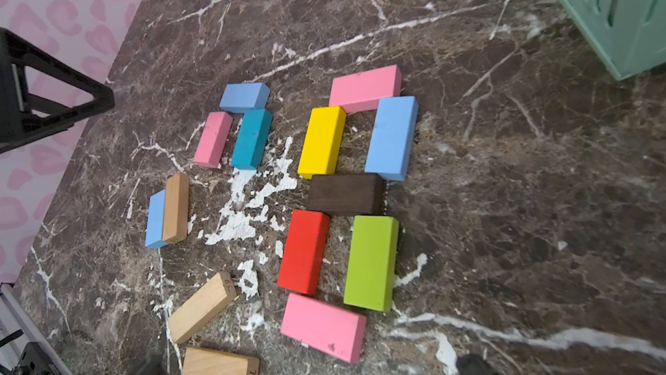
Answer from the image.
**Question:** Estimate the actual length of the dark brown bar.
A) 0.029 metres
B) 0.014 metres
C) 0.063 metres
**Answer:** C) 0.063 metres

**Question:** Is the breadth of the dark brown bar smaller than 0.05 metres?
A) No
B) Yes
**Answer:** B) Yes

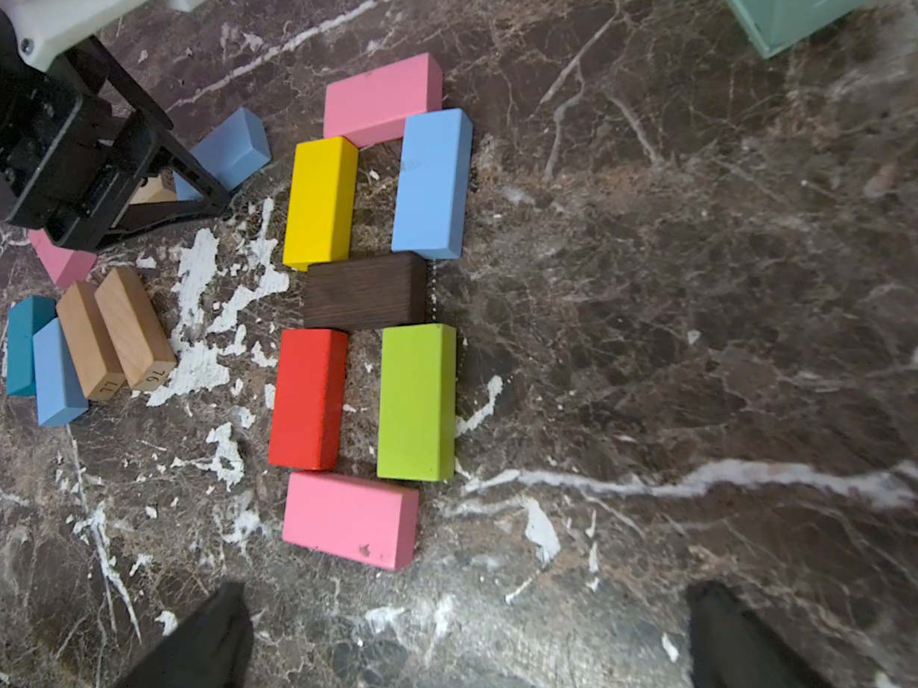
**Question:** Is the breadth of the red brick at 309,397 smaller than 0.07 metres?
A) No
B) Yes
**Answer:** B) Yes

